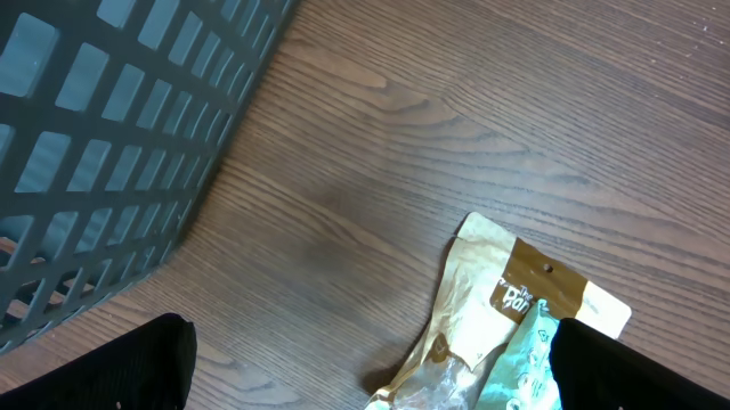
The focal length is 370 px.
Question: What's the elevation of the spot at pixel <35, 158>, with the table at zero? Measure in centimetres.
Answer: 19.4 cm

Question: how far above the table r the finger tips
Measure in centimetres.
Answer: 22.7 cm

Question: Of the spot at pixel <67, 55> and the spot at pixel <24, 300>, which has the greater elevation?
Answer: the spot at pixel <67, 55>

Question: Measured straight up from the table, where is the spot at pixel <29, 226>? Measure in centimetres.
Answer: 18.4 cm

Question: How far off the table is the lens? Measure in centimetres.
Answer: 32.1 cm

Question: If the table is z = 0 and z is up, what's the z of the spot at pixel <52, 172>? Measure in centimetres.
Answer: 18.4 cm

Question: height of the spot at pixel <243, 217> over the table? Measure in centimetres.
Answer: 0.0 cm

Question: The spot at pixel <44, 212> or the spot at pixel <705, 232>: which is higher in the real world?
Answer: the spot at pixel <44, 212>

